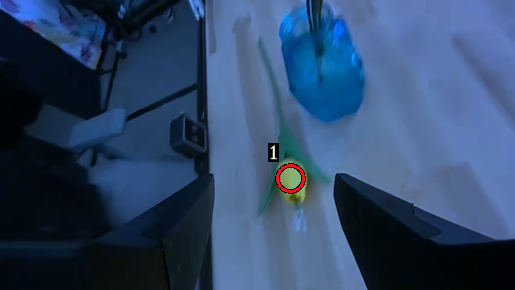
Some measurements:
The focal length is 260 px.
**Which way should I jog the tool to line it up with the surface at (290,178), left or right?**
Right.

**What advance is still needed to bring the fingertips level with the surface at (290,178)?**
14.0 cm.

